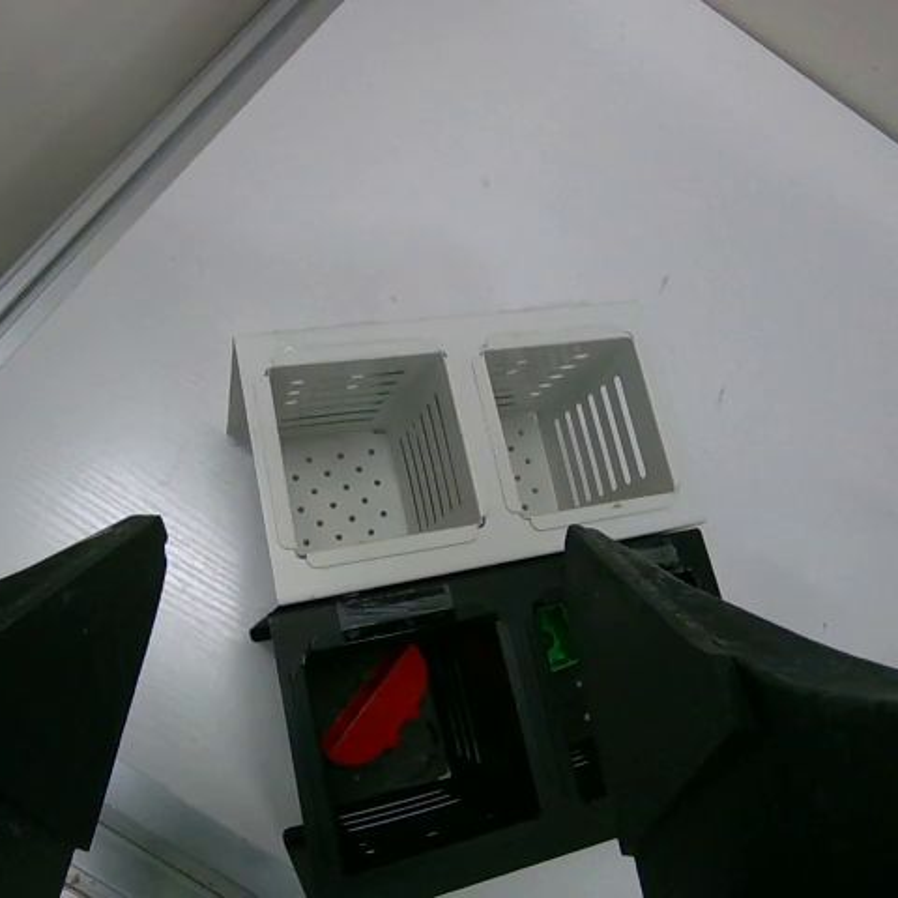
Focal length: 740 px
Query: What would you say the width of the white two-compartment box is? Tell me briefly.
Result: Looks like 4.1 inches.
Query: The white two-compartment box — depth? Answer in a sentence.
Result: The white two-compartment box sits about 12.5 inches away.
